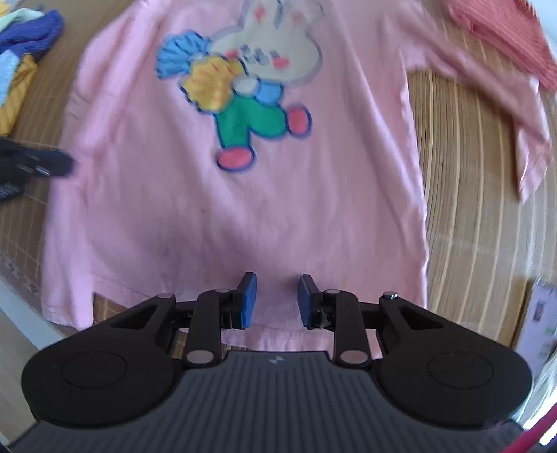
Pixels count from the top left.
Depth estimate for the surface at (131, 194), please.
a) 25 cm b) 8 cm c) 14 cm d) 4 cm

c

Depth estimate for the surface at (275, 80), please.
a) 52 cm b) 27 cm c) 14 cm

c

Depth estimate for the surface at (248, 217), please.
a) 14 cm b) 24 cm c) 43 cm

a

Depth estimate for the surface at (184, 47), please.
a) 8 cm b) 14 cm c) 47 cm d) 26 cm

b

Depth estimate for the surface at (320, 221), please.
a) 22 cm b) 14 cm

b

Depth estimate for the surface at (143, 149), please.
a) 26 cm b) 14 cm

b

